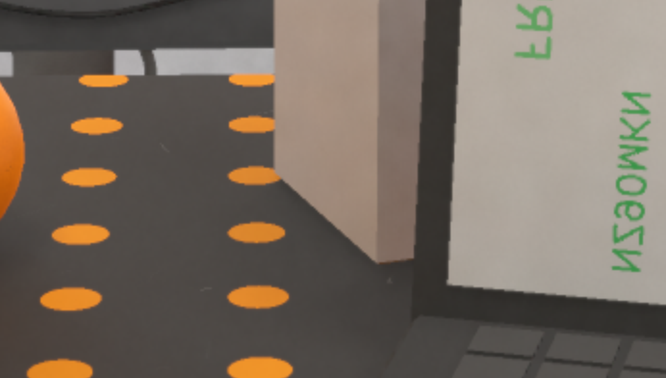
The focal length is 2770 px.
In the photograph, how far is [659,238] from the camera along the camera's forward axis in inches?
26.30

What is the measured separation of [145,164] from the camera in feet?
2.732

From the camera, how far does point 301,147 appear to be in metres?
0.799

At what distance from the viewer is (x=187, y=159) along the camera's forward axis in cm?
83.8

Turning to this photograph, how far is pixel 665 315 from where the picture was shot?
2.203 feet

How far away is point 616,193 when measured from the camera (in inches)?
26.33
